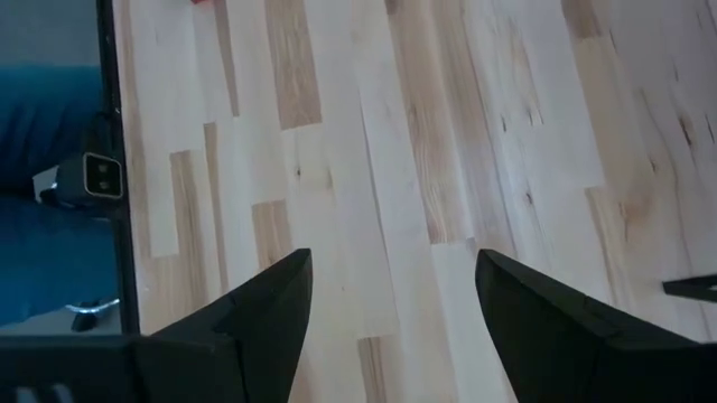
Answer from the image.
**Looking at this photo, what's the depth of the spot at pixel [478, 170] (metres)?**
Estimated at 0.360 metres.

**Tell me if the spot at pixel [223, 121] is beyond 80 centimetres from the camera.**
No

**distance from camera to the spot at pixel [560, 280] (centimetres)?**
About 33.9 centimetres from the camera.

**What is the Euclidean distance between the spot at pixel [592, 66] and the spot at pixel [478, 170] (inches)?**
Somewhere around 6.0 inches.

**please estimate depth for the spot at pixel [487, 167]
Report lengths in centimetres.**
The depth is 35.9 centimetres.

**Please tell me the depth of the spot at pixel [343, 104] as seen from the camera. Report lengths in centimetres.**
Looks like 38.5 centimetres.

